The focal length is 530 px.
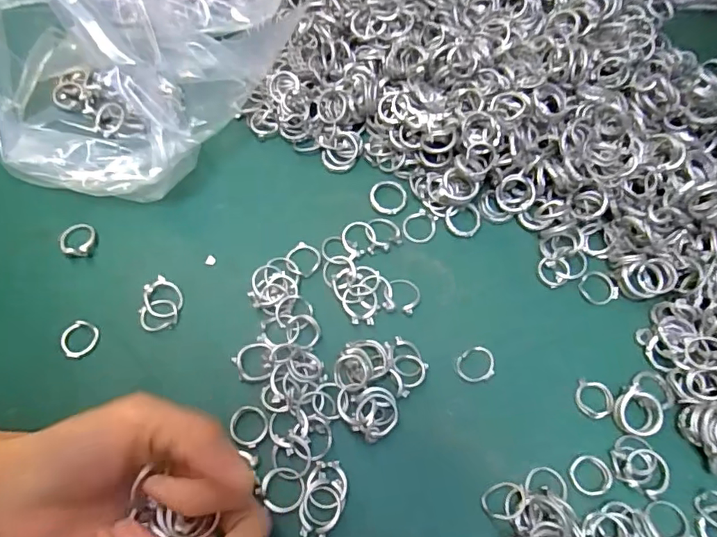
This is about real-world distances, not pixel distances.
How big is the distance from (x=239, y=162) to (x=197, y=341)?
132 mm

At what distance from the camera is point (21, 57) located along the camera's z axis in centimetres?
33.3

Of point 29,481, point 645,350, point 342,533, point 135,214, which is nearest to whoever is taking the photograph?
point 29,481

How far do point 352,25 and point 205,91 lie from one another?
0.114 m

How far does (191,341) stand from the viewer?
30.4 centimetres

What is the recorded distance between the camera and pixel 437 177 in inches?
13.77

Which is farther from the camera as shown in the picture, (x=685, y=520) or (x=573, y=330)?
(x=573, y=330)

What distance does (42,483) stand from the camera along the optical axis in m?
0.205

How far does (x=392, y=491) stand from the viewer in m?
0.275

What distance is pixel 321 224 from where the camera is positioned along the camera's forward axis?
341mm

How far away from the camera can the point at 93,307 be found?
313 millimetres

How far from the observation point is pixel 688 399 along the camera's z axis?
286 millimetres

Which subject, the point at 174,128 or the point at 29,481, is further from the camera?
the point at 174,128

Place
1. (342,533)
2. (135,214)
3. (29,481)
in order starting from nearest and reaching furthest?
(29,481), (342,533), (135,214)

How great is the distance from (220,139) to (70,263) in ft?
0.415

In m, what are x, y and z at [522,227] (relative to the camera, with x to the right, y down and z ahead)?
(0.106, -0.026, 0.343)

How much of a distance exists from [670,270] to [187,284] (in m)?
0.286

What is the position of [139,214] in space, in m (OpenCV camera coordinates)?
(-0.142, -0.035, 0.344)

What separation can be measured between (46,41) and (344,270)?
0.802 feet

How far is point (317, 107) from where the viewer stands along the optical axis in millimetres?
364

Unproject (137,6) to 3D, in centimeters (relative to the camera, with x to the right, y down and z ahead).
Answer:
(-14.0, -16.6, 33.5)

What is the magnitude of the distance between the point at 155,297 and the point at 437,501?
0.196m

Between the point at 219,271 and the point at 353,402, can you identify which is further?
the point at 219,271
